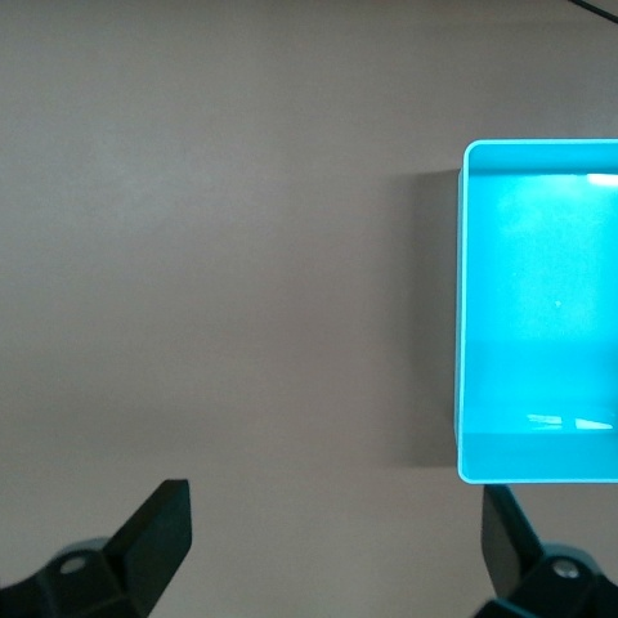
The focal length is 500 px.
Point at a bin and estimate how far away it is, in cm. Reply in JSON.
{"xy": [577, 298], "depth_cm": 55.5}
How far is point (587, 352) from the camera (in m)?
0.565
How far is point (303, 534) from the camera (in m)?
0.609
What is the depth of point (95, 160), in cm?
54.4
